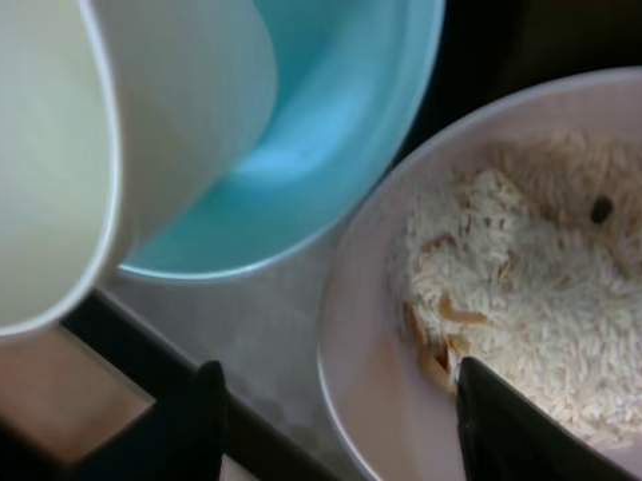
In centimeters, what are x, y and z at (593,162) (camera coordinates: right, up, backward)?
(7.7, 2.2, -12.0)

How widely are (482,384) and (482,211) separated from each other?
6.4cm

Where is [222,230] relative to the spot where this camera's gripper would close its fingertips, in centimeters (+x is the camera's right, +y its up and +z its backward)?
(-3.0, 3.7, -2.7)

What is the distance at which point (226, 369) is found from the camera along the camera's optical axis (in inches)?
6.84

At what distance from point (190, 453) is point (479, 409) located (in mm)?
52

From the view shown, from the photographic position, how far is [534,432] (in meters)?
0.064

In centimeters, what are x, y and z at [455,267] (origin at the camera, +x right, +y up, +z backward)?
(4.3, -0.9, -13.8)

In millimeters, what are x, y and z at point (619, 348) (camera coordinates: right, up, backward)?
(94, -34, -133)

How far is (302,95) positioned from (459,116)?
0.152 feet

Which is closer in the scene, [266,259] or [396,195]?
[266,259]

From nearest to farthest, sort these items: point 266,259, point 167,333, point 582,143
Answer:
1. point 266,259
2. point 582,143
3. point 167,333

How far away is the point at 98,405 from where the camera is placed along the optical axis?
0.198m

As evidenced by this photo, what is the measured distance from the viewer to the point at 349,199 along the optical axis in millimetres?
97

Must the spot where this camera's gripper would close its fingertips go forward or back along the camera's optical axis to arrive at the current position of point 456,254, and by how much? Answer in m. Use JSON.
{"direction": "forward", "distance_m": 0.042}

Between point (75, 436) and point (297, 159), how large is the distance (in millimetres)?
178

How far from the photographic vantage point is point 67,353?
192mm

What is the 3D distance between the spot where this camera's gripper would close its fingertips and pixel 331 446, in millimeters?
95

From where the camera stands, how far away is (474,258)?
13.6cm

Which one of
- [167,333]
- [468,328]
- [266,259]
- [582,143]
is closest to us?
[266,259]

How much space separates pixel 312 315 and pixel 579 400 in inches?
3.66

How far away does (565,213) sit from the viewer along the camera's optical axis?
0.127 metres

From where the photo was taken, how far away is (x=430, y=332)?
14.5cm

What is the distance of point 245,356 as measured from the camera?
0.169 metres

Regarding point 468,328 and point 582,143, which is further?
point 468,328

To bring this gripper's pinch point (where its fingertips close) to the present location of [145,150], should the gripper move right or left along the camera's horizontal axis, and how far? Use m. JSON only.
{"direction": "left", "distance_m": 0.025}

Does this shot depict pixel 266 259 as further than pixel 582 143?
No
